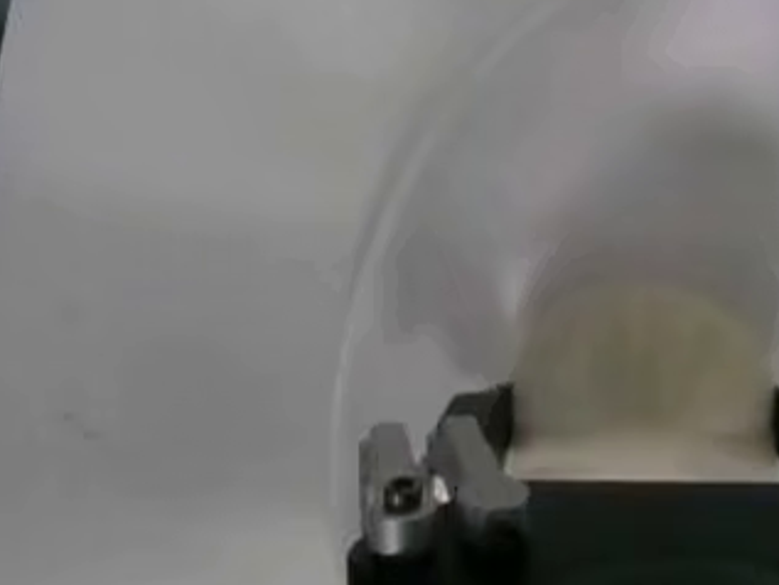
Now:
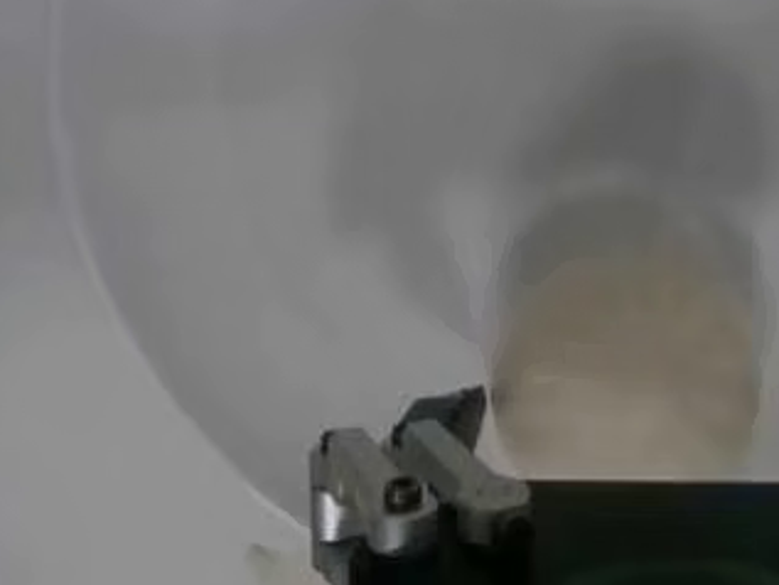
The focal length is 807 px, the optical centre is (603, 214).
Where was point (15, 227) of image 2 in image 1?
[273, 556]
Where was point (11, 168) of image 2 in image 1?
[274, 497]
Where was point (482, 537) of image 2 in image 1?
on the gripper
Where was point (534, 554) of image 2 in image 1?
on the gripper
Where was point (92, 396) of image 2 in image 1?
out of view
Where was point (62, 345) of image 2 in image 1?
out of view
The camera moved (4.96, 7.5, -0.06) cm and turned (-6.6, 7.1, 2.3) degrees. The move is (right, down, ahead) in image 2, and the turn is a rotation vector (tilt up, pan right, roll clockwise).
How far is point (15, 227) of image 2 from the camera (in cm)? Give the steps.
Same point in image 1: (273, 556)
Lens distortion: small
Without the rotation = (273, 556) rotated by (6.6, -7.1, -2.3) degrees = (180, 482)
Disparity in y = 482 - 227 = 255 px
Pixels from centre = 482 - 214 = 268 px
Depth = (focal length × move down - pixels from centre × move ahead) / disparity = (807 × 7.5 - 268 × (-0.06)) / 255 = (6052.5 - (-16.08)) / 255 = 6068.58 / 255 = 23.8 cm
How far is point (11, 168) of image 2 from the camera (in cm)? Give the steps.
Same point in image 1: (274, 497)
Lens distortion: too large to triangulate
Estimated depth ≈ 23.4 cm
